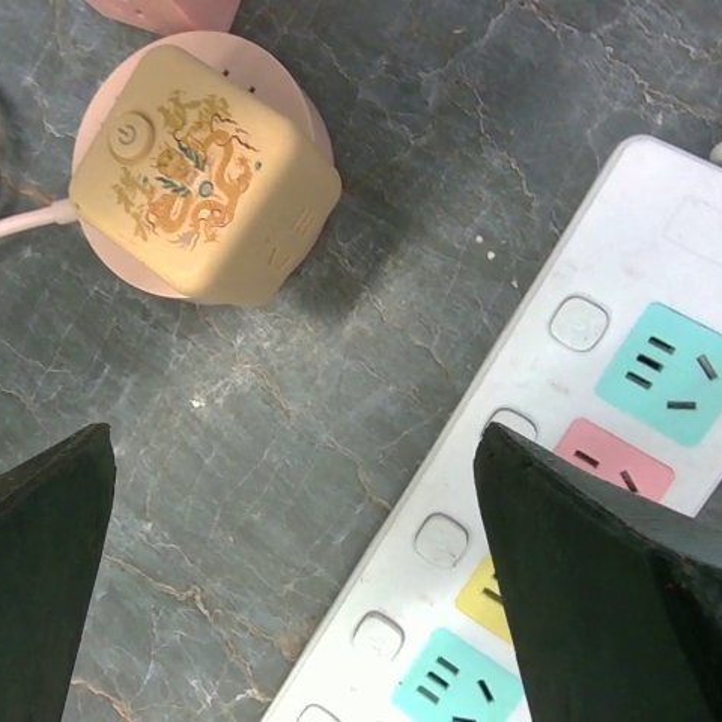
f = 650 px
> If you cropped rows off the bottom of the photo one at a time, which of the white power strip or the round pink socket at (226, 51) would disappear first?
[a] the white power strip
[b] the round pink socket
[a]
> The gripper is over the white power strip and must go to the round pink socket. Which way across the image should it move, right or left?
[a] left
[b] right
[a]
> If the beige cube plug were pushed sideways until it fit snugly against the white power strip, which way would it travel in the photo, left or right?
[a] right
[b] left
[a]
